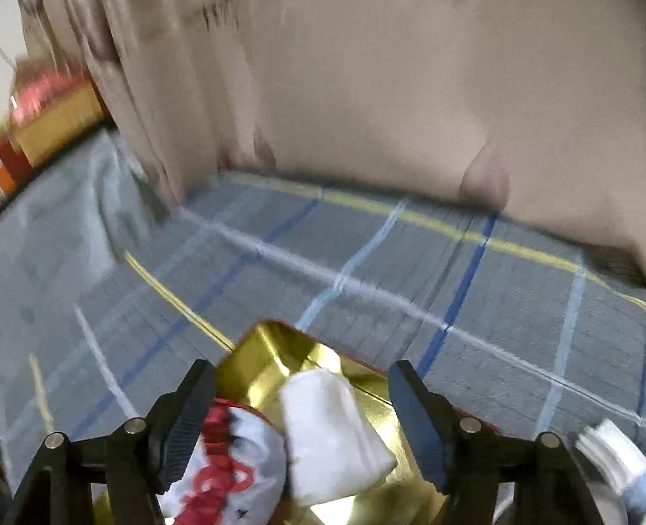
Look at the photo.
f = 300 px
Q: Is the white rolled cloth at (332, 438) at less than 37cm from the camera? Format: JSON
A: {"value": true}
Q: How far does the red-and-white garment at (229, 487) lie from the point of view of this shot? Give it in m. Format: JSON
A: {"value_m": 0.14}
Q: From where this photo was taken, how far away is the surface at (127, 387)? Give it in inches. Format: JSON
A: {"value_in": 9}
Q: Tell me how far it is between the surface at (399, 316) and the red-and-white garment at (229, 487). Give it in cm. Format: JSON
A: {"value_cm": 18}
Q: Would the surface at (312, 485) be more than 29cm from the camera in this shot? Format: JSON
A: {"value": false}
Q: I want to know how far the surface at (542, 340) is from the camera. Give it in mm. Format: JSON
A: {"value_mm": 192}
